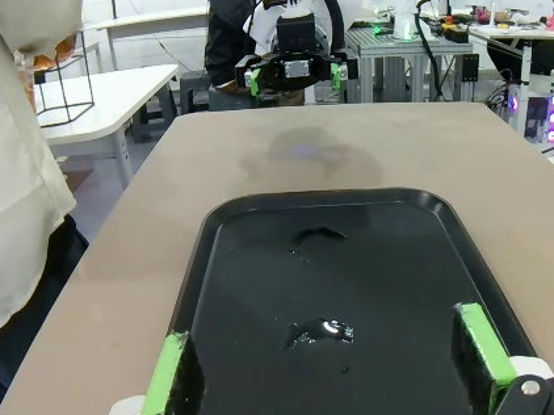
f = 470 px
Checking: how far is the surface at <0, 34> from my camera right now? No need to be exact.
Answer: 42 centimeters
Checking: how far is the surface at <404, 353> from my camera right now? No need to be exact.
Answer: 33 centimeters
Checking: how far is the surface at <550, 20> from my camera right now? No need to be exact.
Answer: 216 centimeters
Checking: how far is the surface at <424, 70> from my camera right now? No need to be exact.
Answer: 240 centimeters
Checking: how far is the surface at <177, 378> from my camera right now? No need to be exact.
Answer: 12 centimeters
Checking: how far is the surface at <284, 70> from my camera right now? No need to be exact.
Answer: 58 centimeters
